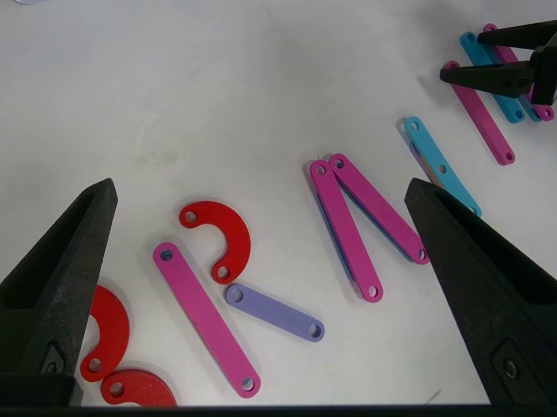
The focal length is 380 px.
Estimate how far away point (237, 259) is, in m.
0.294
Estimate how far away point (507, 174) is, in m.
0.391
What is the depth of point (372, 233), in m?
0.336
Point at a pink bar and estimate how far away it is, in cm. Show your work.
Location: (189, 293)
Endpoints: (159, 245), (254, 395)
Apparent size = sqrt((254 - 159)**2 + (395 - 245)**2) = 178 px
Actual size ~ 13.0 cm
Distance from the camera = focal length * actual size / apparent size = 380 * 13.0 / 178 = 27.8 cm
